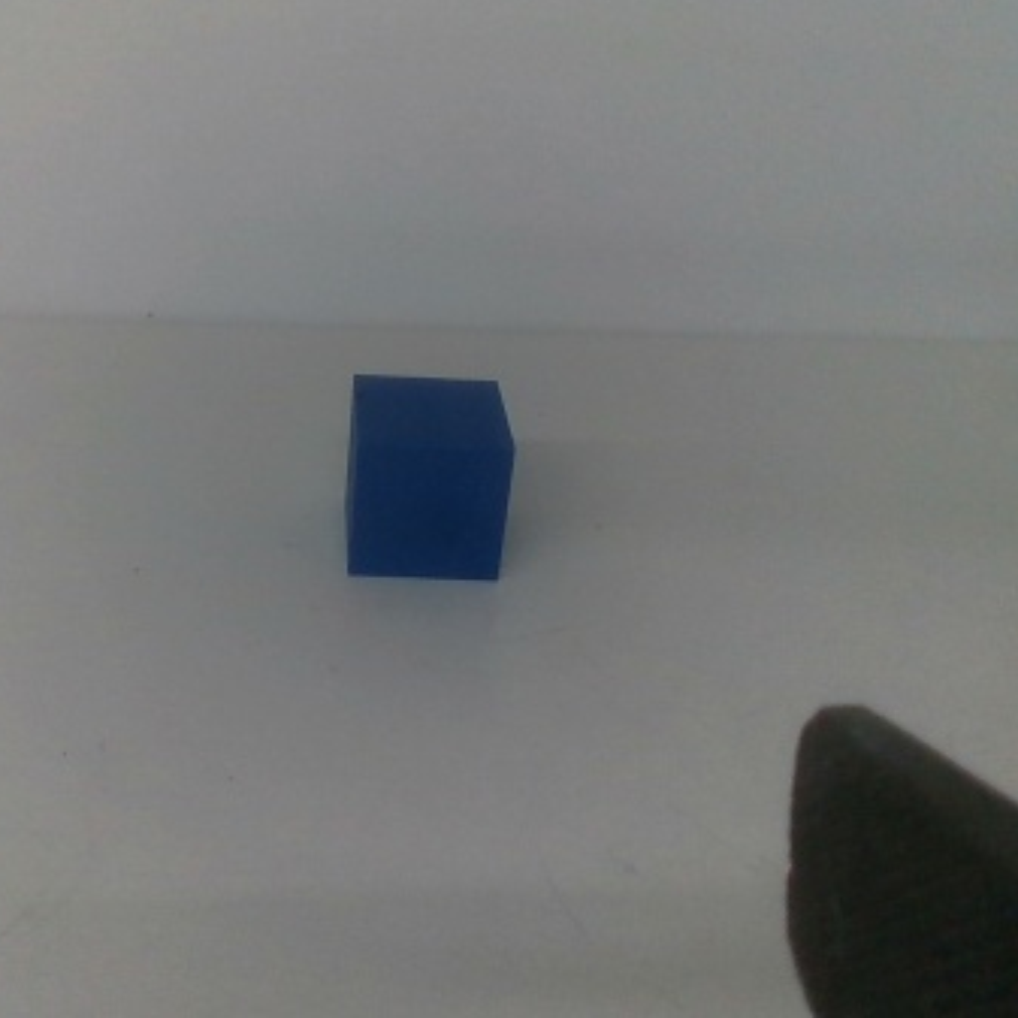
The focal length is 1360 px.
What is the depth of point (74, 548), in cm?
47.2
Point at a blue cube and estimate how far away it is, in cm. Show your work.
Location: (427, 478)
Endpoints: (426, 574), (433, 378)
Size in the image = sqrt((433 - 426)**2 + (574 - 378)**2) = 196 px
Actual size ~ 6.9 cm
Depth = focal length * actual size / size in the image = 1360 * 6.9 / 196 = 47.9 cm
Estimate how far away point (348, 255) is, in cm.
63.7
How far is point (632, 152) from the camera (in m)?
0.617
